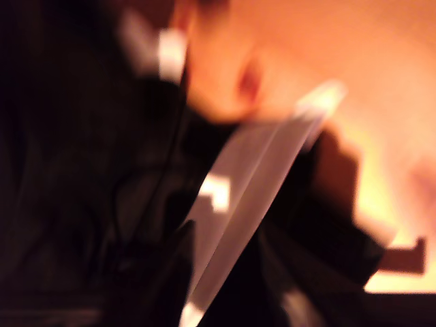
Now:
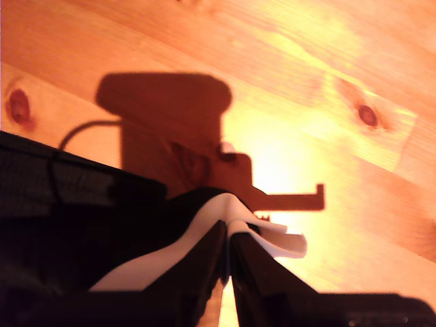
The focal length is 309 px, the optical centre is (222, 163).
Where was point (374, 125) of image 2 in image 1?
out of view
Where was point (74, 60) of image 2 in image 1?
[317, 46]
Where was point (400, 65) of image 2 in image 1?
out of view
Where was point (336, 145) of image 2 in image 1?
out of view
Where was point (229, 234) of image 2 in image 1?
on the gripper
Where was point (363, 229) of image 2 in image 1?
out of view
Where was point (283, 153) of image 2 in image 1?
out of view
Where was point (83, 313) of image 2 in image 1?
on the gripper
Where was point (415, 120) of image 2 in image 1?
out of view
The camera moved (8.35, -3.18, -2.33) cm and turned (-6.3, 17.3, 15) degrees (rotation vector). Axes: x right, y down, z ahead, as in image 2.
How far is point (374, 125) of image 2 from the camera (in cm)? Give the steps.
In image 1: out of view, so can't triangulate
Estimated depth ≈ 23.4 cm
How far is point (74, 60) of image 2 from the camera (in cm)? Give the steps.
In image 1: (317, 46)
Lens distortion: small
Without the rotation = (317, 46) rotated by (6.3, -17.3, -15) degrees = (186, 1)
Disparity in x = 186 − 74 = 112 px
Pixels from centre = 186 − 222 = -36 px
Depth = (focal length × move right − pixels from centre × move ahead) ÷ disparity = (309 × 8.35 − (-36) × (-2.33)) ÷ 112 = (2580.15 − 83.88) ÷ 112 = 2496.27 ÷ 112 = 22.3 cm
